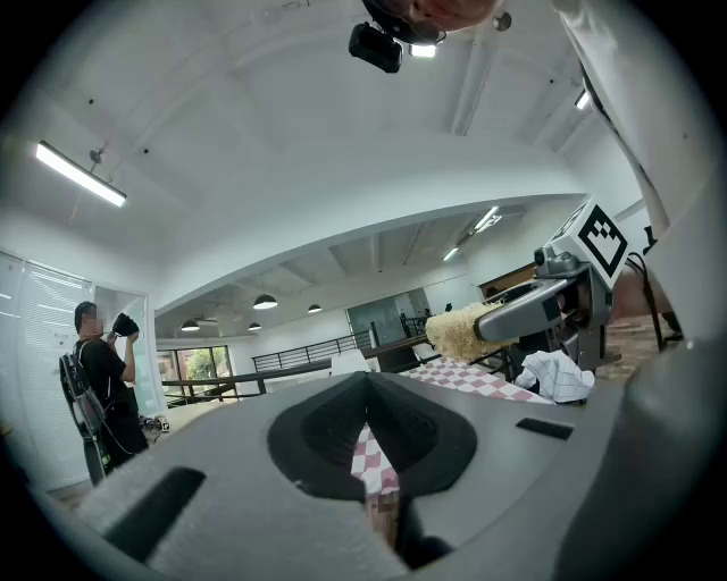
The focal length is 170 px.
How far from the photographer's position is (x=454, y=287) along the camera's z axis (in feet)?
23.10

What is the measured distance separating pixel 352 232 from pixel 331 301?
5.80m

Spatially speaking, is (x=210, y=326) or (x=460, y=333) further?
(x=210, y=326)

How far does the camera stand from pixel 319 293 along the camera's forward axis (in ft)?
24.09

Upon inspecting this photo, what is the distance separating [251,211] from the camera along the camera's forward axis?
185.3cm

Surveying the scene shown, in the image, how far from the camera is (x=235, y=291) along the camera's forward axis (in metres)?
5.29

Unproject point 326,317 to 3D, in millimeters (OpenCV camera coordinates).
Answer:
(-1644, 1291, 7371)

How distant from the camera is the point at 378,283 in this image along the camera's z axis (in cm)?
728.6

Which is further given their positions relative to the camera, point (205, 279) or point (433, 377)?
point (205, 279)

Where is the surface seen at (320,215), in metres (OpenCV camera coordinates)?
(-0.469, -0.795, 1.757)

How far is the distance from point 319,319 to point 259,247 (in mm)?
5950

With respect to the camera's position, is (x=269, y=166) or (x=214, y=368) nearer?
(x=269, y=166)

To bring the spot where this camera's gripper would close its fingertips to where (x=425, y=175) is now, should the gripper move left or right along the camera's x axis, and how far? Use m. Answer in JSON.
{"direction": "right", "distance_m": 0.720}

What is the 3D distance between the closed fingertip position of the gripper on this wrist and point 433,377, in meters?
1.20

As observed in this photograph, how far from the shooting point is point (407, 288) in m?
7.21

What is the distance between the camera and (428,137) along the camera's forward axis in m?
1.84

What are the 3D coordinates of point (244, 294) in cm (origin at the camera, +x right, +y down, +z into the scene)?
(-452.5, 25.3, 576.0)

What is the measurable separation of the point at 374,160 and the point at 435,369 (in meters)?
2.31

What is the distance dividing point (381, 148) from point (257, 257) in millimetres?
2034

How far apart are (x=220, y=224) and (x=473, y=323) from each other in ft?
9.47

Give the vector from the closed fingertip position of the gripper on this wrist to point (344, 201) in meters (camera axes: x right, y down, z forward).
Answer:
(-0.220, -1.005, 1.651)

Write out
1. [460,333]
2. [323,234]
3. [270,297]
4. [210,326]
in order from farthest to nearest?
[210,326] > [270,297] > [323,234] > [460,333]

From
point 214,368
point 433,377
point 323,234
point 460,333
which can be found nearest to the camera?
point 460,333

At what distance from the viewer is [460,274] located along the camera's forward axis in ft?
23.29

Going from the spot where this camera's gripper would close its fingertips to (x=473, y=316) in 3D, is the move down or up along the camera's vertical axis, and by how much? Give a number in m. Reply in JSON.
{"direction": "up", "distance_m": 0.025}

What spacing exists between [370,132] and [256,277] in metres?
5.20

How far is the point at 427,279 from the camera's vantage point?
282.33 inches
